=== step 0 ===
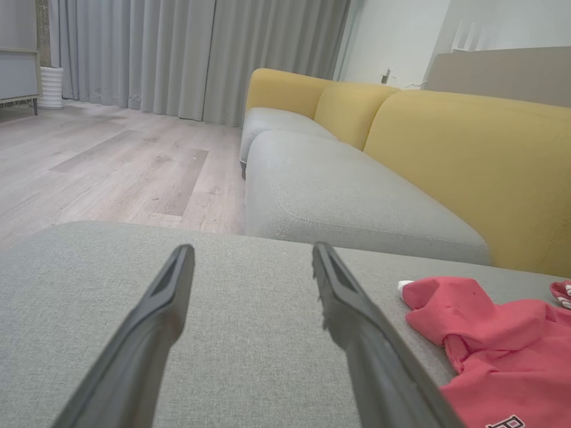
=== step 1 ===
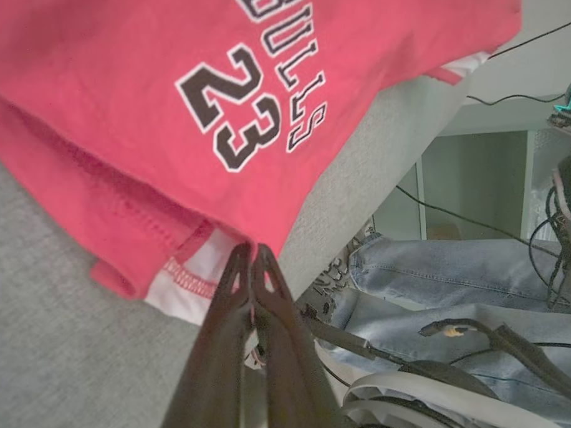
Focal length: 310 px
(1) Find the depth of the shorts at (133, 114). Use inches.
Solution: Around 3.1 in
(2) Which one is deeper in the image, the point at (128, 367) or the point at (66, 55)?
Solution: The point at (128, 367)
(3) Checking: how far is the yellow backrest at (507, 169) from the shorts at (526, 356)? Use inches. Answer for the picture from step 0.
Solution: Around 27.2 in
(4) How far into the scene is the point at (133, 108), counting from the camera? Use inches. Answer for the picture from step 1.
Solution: Around 3.1 in
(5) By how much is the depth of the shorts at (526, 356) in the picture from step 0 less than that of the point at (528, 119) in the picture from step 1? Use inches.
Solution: 20.4 in
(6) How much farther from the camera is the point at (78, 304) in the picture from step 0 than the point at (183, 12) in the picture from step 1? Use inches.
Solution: 7.2 in
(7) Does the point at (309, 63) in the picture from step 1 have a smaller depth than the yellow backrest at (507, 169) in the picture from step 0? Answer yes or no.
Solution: Yes
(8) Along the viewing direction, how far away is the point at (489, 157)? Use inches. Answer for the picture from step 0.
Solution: Around 35.9 in
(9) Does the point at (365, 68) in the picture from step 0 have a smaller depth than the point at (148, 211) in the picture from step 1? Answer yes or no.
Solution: No
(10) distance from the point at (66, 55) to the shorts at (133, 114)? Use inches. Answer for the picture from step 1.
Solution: Around 0.8 in
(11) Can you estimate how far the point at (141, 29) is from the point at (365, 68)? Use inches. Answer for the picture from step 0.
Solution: Around 92.1 in
